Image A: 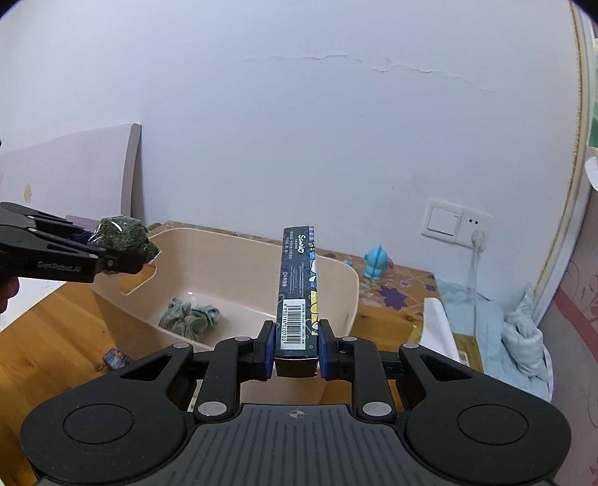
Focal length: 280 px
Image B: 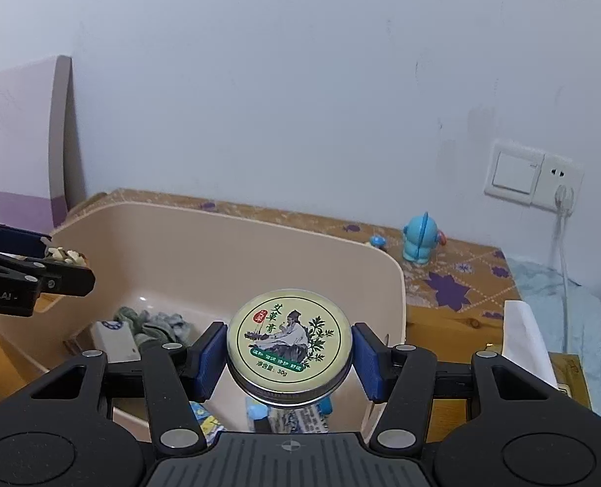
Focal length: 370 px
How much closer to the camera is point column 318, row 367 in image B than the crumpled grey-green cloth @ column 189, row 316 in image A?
22.8 cm

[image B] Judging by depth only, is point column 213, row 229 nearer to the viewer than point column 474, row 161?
Yes

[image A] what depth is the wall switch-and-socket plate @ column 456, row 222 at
57.4 cm

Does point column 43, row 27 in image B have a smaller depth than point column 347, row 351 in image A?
No

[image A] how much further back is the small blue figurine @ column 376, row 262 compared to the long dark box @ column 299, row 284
41.3 cm

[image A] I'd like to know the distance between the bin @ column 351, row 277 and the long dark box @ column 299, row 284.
21.1 cm

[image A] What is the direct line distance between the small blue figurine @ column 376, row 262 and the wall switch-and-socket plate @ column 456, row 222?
23.1 cm

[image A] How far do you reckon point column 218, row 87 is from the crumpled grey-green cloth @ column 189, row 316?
54.9 cm

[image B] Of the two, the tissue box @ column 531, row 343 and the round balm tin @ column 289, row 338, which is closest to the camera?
The round balm tin

